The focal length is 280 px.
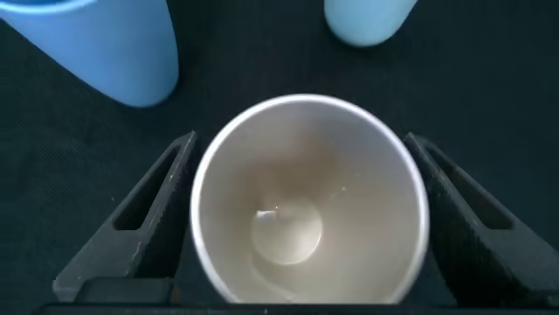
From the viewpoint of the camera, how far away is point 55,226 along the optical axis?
18.3 cm

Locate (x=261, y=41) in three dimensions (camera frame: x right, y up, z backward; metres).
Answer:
(-0.011, 0.097, -0.237)

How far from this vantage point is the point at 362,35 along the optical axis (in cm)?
21.3

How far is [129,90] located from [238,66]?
8.4cm

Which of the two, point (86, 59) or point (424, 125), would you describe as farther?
point (424, 125)

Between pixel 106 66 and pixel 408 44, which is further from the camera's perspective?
pixel 408 44

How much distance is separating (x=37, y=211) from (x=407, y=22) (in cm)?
32.0

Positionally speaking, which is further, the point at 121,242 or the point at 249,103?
the point at 249,103

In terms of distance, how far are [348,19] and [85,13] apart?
16.5 cm

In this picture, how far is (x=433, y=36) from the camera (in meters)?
0.243

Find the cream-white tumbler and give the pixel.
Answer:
(307, 201)

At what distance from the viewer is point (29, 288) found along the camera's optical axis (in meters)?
0.170

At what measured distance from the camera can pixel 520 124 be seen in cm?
21.7

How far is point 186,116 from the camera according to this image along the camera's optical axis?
0.213m

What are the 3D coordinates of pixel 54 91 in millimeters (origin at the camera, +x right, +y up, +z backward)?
(-171, 51, -218)

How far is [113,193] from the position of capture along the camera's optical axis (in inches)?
7.53

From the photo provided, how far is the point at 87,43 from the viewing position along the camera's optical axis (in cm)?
13.3

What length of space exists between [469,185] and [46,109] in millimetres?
269
